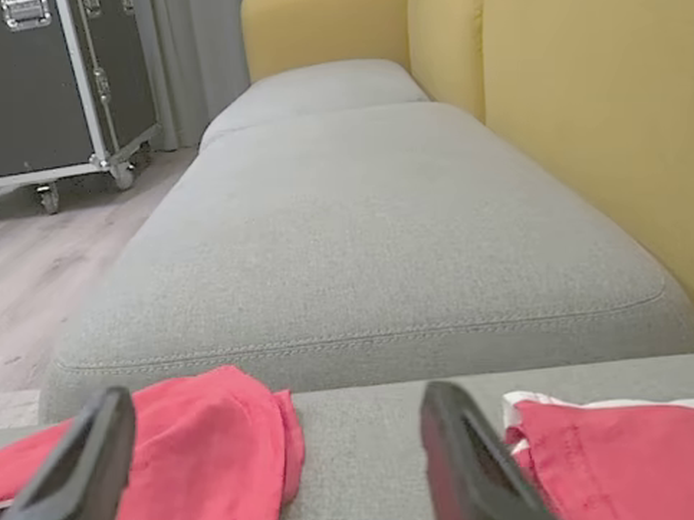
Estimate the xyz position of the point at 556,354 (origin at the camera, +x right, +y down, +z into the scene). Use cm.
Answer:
(16.0, 7.4, 56.3)

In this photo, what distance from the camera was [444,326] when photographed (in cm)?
56.3

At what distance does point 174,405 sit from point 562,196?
58.9 centimetres

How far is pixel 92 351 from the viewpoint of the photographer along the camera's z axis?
57.9 cm

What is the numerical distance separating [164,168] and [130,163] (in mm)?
149

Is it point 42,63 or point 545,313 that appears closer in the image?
point 545,313

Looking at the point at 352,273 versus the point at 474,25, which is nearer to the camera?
the point at 352,273

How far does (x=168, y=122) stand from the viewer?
3541 mm

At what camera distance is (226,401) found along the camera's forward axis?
341mm

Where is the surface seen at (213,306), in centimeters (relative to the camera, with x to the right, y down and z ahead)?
(-11.5, 4.0, 60.0)

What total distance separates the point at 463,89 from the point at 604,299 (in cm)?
113.7

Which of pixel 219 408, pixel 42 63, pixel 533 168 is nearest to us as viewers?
pixel 219 408

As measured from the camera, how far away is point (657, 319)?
57.9 centimetres

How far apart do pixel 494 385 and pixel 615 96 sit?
497mm

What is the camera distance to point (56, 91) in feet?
7.991

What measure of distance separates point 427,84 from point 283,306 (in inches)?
65.30

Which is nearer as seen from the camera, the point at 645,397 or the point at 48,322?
the point at 645,397

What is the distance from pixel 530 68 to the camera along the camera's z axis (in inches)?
45.82

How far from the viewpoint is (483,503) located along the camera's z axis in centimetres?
7.8

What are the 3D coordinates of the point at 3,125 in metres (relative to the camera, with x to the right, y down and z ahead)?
(-1.210, -0.476, 2.457)

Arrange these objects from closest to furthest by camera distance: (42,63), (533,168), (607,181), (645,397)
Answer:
1. (645,397)
2. (607,181)
3. (533,168)
4. (42,63)

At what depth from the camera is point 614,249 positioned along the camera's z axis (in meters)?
0.647

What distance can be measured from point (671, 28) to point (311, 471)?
0.550 m
